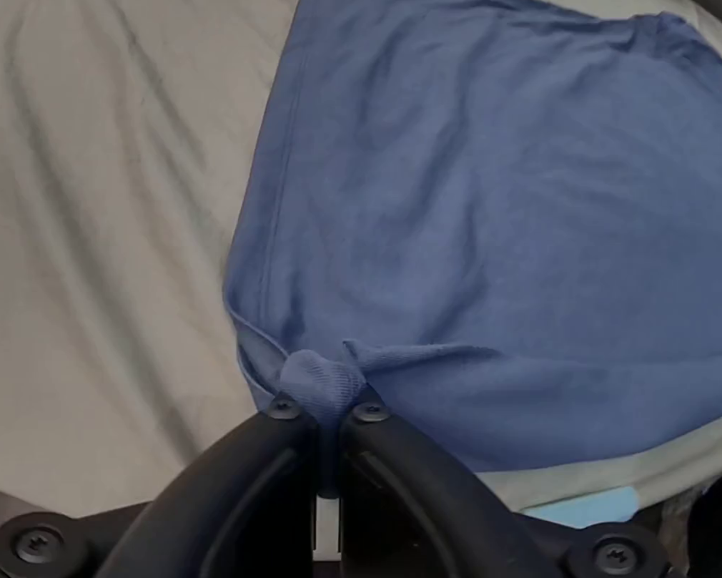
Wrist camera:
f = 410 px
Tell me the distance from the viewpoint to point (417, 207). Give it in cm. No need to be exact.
20 cm
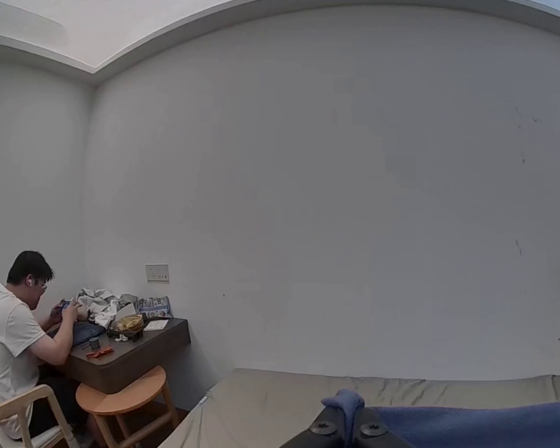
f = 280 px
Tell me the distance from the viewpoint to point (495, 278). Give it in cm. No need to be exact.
91 cm
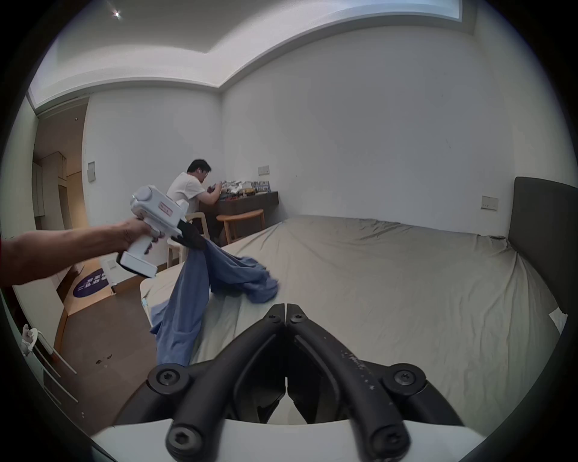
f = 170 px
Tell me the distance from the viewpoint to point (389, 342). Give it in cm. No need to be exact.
32 cm
